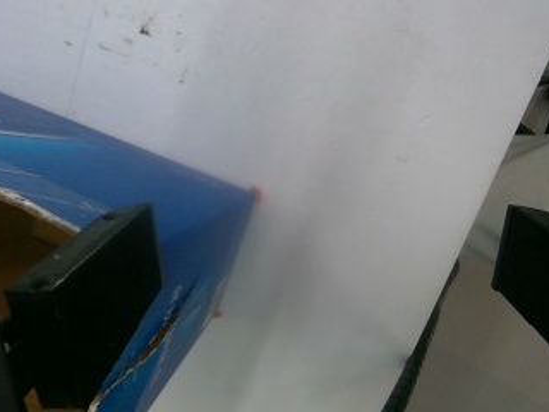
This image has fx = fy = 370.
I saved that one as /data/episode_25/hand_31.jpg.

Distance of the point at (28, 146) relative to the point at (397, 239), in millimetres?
Best guess: 218 mm.
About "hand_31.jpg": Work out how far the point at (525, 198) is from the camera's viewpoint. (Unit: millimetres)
Looks like 356 mm.
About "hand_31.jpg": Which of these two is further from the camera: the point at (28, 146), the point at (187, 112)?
That would be the point at (187, 112).
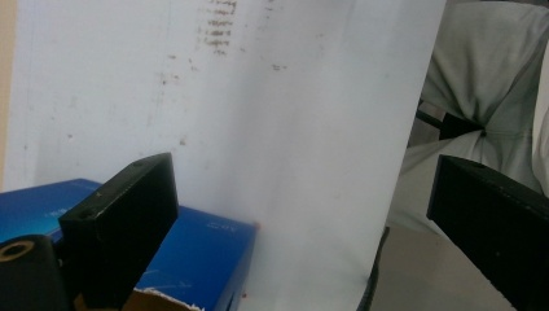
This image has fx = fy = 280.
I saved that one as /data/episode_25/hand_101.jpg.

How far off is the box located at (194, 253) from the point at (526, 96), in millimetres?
Around 486 mm, point to point.
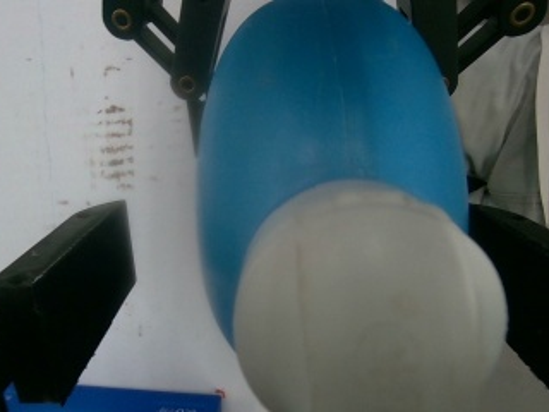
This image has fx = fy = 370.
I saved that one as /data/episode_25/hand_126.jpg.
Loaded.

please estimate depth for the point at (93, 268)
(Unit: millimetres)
It's roughly 95 mm from the lens.
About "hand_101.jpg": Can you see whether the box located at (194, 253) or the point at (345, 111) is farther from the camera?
The point at (345, 111) is more distant.
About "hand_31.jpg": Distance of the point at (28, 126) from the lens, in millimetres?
It's 208 mm away.
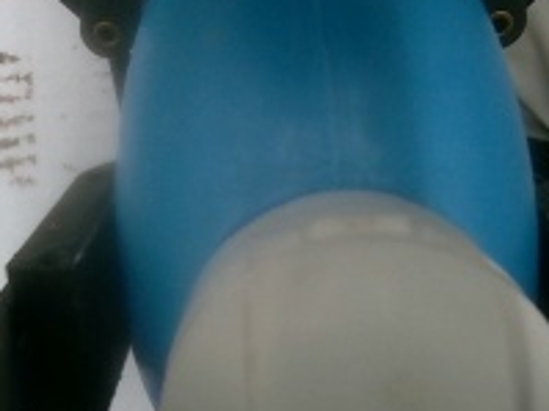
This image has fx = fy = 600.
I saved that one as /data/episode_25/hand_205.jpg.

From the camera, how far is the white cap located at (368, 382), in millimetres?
It's 51 mm away.
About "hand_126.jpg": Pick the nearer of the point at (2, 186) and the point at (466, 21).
The point at (466, 21), it seems.
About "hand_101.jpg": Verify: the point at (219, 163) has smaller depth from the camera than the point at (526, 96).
Yes
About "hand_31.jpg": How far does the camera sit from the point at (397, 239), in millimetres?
255 mm or so.
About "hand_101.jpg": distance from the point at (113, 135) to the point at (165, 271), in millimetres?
I get 214 mm.
